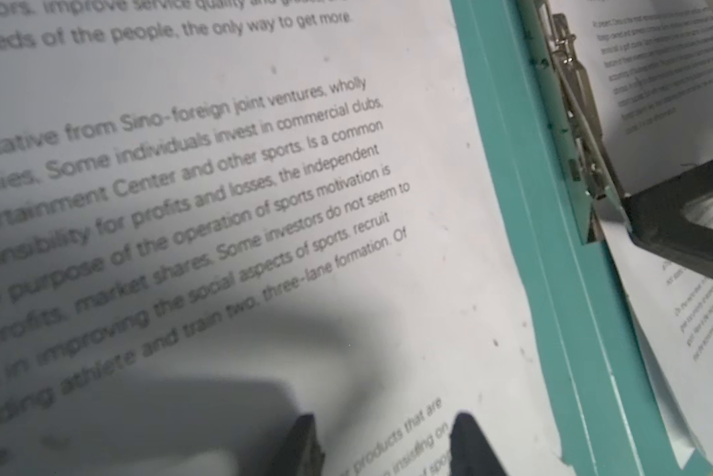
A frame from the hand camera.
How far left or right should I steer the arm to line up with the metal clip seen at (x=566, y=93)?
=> Probably 6.8 centimetres right.
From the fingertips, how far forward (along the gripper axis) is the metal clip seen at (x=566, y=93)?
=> Close to 9.7 centimetres.
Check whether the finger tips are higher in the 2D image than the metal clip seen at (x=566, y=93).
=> No.
